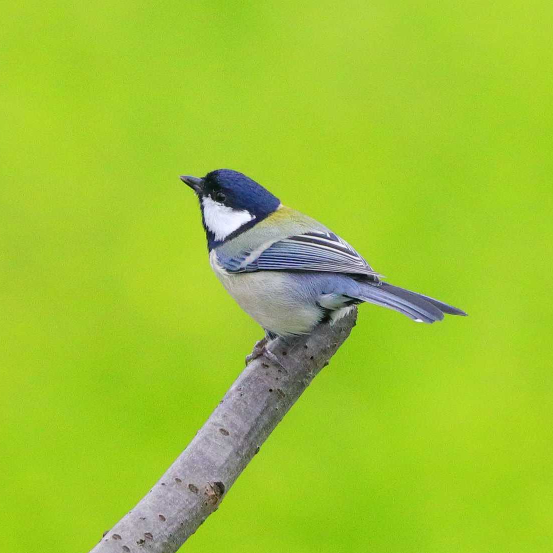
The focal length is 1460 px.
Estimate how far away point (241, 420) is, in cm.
50.7
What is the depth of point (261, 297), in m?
0.599
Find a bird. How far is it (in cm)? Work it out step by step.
Pixel: (290, 262)
Edges: (180, 176), (464, 314)
Span in pixels = sqrt((464 - 180)**2 + (314 - 176)**2) = 316 px
Physical span ~ 13.3 cm
Depth = focal length * physical span / span in pixels = 1460 * 13.3 / 316 = 61.4 cm
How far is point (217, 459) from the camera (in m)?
0.491
